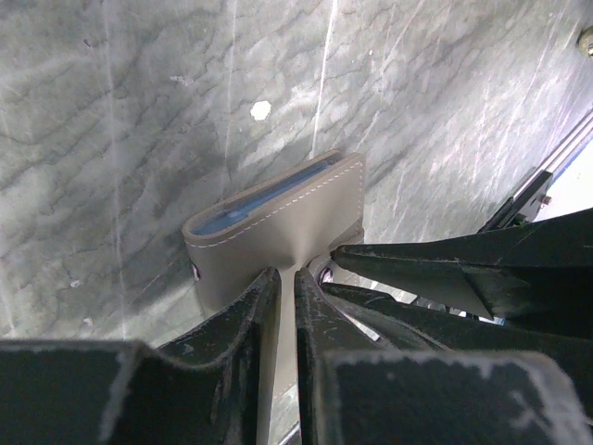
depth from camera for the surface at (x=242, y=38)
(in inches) roughly 4.5 in
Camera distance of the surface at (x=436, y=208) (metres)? roughly 0.275 m
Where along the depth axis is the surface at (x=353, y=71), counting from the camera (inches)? roughly 6.0 in
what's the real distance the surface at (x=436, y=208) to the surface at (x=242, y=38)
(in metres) roughly 0.201 m
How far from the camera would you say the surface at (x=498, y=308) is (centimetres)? roughly 14.8 cm
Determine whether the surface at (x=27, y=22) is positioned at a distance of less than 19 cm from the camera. yes
